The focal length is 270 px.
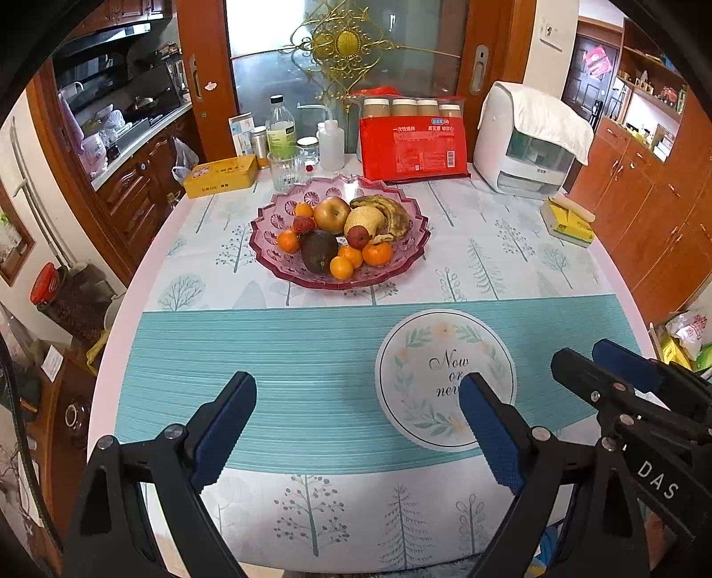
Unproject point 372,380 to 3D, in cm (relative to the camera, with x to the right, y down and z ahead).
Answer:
(2.3, 10.0, 33.6)

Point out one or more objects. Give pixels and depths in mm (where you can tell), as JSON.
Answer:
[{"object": "yellow tin", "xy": [220, 176], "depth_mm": 552}, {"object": "dark avocado", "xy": [318, 249], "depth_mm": 387}, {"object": "apple", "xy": [332, 213], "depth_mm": 437}, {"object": "yellow box", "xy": [567, 220], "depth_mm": 484}, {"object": "brown-spotted banana", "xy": [391, 213], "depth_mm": 418}, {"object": "pink glass fruit bowl", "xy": [276, 262]}]

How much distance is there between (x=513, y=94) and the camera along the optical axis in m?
0.386

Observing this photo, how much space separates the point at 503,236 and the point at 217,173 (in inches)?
26.55

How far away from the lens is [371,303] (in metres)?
0.404

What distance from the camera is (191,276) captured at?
16.89 inches

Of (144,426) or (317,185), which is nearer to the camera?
(144,426)

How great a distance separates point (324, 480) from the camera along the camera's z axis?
263mm

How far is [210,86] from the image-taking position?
0.481m

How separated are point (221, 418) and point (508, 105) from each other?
27.41 inches

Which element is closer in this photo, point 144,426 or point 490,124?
point 144,426

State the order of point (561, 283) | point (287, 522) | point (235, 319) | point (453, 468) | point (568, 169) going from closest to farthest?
1. point (287, 522)
2. point (453, 468)
3. point (235, 319)
4. point (561, 283)
5. point (568, 169)

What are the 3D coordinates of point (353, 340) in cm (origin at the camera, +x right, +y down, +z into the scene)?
(-0.2, 5.2, 36.8)

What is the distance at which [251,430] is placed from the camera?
0.292 meters

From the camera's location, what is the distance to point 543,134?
0.419 m

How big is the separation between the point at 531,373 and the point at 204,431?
1.361 feet

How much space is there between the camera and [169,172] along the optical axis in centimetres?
134.5

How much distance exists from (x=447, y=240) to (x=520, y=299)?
0.574 ft
